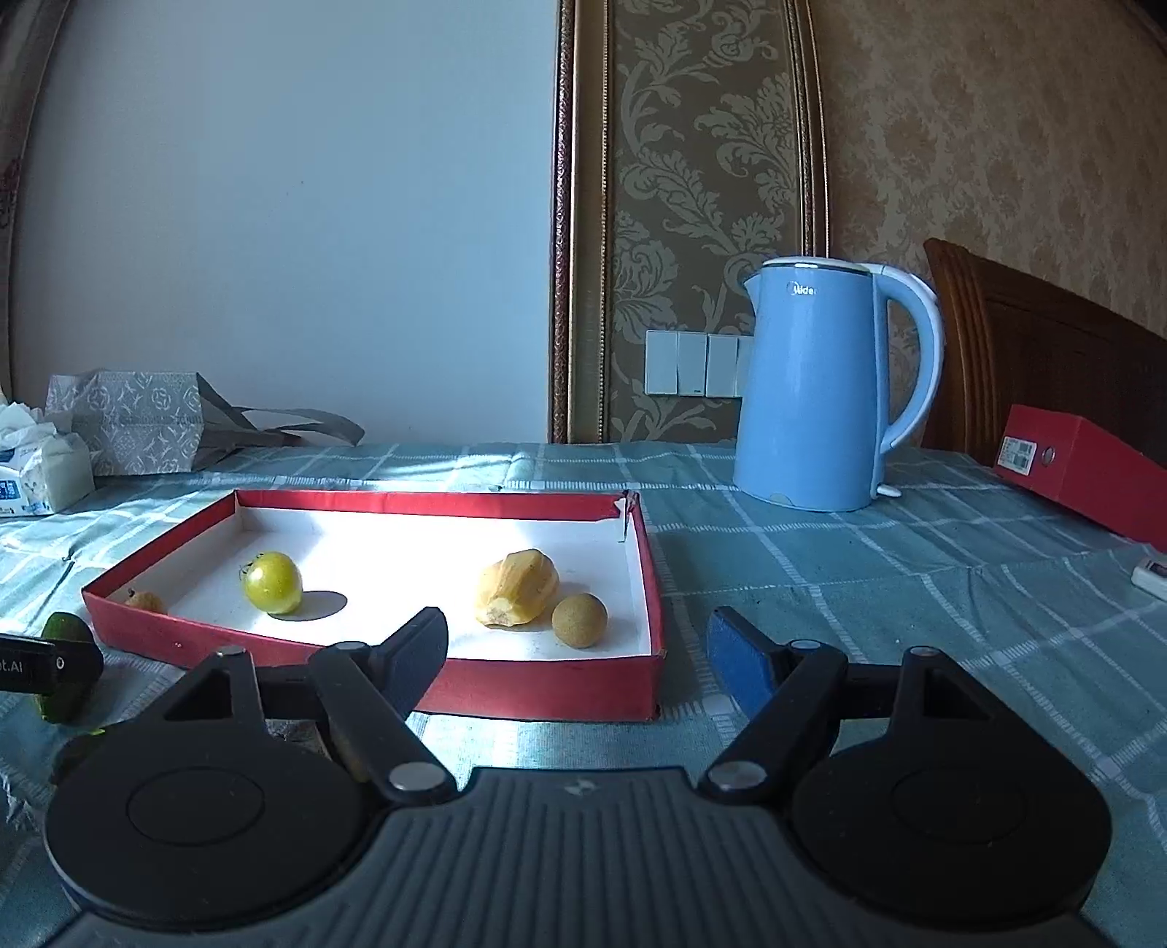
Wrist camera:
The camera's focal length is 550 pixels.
the peeled fruit at [516, 587] physical width (m) = 0.050
farther from viewpoint the small round fruit at [273, 587] vs the kettle at [816, 436] = kettle
